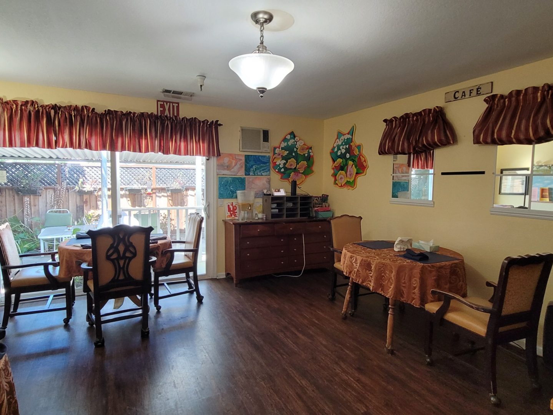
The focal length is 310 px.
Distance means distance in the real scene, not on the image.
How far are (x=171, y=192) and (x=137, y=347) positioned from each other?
2280 mm

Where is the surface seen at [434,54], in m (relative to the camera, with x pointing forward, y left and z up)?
(2.48, -1.27, 1.23)

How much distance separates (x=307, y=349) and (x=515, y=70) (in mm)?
3014

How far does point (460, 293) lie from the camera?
8.39 feet

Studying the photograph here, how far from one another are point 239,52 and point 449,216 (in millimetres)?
2638

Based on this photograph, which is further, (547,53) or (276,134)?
(276,134)

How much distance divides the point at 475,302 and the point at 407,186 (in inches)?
66.5

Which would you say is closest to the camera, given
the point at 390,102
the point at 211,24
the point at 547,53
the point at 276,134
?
the point at 211,24

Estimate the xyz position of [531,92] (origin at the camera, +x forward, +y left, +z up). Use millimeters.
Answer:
(2518, -2087, 940)

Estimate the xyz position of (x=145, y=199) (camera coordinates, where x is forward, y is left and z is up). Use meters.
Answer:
(4.22, 1.79, 0.11)

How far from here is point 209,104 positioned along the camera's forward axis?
4129 mm

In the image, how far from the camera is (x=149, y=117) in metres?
3.83

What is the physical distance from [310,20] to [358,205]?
9.52 ft

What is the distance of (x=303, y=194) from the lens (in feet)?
16.2

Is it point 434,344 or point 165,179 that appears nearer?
point 434,344

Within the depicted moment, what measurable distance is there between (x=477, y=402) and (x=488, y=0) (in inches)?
96.3

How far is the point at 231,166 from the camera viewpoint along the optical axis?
14.6 ft

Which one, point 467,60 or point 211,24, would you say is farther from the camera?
point 467,60

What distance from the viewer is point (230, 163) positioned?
175 inches

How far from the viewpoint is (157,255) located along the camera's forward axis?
3.30 m

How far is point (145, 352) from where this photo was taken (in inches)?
98.9

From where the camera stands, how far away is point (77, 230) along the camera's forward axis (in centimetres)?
390

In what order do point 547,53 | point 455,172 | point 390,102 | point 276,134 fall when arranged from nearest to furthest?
point 547,53
point 455,172
point 390,102
point 276,134
